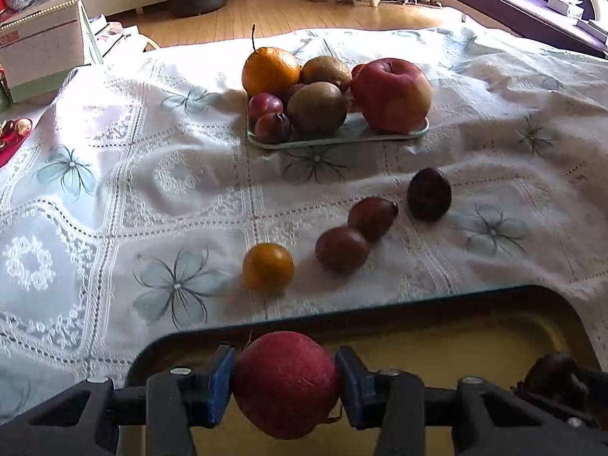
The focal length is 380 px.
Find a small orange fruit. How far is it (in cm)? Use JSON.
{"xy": [267, 263], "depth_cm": 26.7}
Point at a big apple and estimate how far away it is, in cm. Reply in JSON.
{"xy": [391, 93], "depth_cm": 31.4}
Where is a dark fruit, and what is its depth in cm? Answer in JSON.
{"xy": [429, 190], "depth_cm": 30.3}
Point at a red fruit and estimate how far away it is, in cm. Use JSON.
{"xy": [284, 378], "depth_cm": 12.0}
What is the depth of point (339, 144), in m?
0.353
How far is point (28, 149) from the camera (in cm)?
34.7
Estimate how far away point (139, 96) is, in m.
0.412
